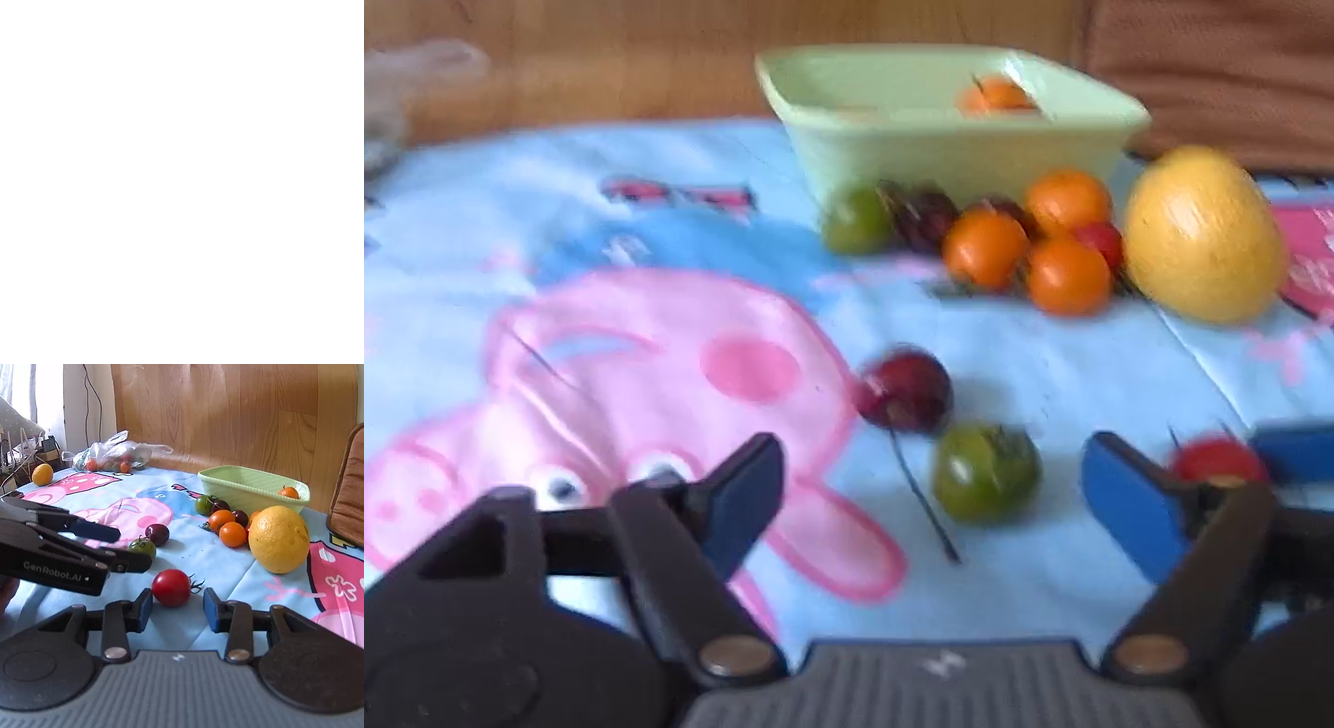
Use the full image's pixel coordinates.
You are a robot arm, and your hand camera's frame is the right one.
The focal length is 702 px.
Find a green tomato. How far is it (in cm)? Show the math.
Position in the image: (985, 471)
Opposite edges: (932, 468), (1039, 482)
Apparent size = sqrt((1039 - 932)^2 + (482 - 468)^2) = 108 px
True size ≈ 2.6 cm
Distance from the camera = focal length * true size / apparent size = 702 * 2.6 / 108 = 16.9 cm
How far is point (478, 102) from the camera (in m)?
0.406
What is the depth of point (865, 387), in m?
0.195
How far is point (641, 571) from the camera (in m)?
0.074
